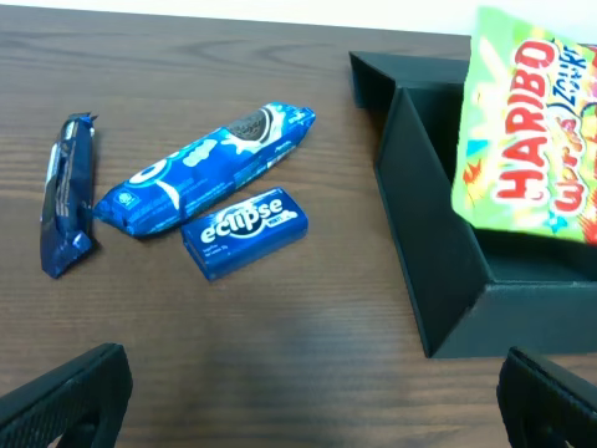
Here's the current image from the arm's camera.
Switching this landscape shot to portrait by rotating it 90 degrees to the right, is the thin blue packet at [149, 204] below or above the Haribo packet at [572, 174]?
above
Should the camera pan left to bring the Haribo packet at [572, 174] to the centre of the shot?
no
